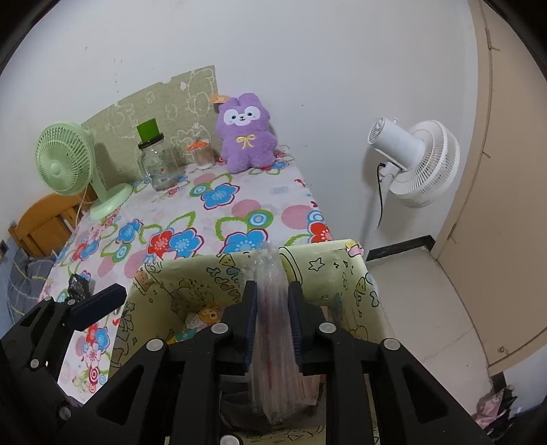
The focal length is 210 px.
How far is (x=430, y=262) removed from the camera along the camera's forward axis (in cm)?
100.6

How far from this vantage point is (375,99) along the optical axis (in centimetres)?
51.2

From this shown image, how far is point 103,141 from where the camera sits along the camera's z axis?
470 mm

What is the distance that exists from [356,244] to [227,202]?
292mm

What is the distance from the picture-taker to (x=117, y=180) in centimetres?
57.5

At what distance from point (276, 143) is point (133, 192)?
43.9 centimetres

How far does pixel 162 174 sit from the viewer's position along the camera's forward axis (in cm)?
45.9

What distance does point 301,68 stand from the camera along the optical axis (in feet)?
1.46

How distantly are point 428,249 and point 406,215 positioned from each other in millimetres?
410

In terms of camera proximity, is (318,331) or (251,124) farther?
(251,124)

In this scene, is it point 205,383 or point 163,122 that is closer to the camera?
point 205,383

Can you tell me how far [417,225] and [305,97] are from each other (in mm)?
893

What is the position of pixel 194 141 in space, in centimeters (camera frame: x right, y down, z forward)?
(-23.0, -27.7, 55.2)

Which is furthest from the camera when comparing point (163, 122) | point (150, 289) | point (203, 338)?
point (163, 122)

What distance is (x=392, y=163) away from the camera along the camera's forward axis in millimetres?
507

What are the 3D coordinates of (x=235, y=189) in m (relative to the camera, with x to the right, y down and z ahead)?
(-0.077, -0.093, 0.430)

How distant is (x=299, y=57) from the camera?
1.381 feet
